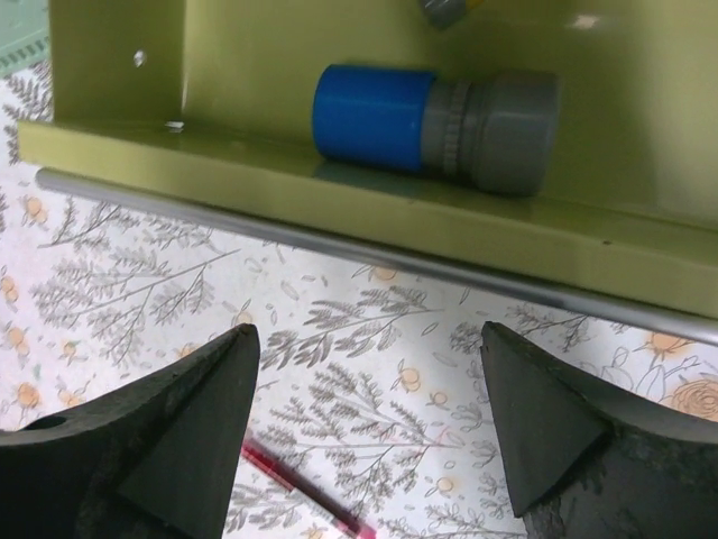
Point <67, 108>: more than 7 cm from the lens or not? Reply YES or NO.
YES
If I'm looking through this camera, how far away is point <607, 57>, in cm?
Depth: 13.4 cm.
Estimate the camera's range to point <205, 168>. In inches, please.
Somewhere near 4.4 in.
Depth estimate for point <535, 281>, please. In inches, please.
It's about 4.0 in away.
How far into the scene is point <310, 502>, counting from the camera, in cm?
Around 29.1 cm.
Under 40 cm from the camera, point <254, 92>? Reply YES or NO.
YES
